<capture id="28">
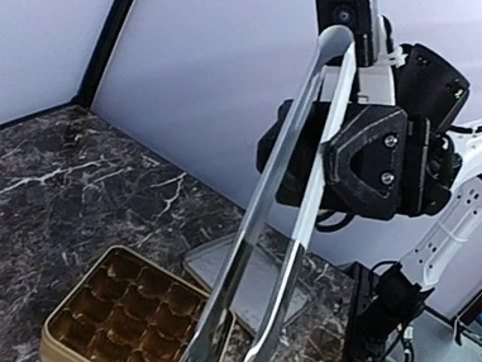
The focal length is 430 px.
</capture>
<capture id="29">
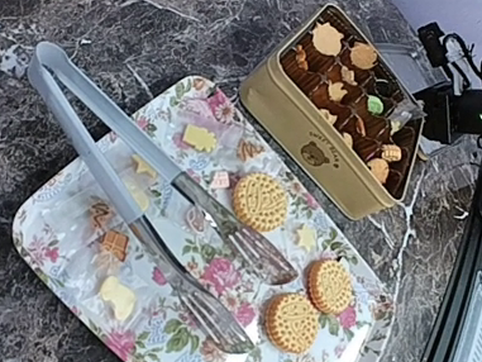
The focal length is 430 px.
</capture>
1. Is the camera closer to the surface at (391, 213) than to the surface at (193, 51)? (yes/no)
No
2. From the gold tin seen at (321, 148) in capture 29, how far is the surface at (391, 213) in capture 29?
15.0 cm
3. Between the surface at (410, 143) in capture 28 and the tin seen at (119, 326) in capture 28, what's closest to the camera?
The surface at (410, 143) in capture 28
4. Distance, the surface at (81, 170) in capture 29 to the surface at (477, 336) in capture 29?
53.5 cm
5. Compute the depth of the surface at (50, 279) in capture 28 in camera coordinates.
50.0 cm
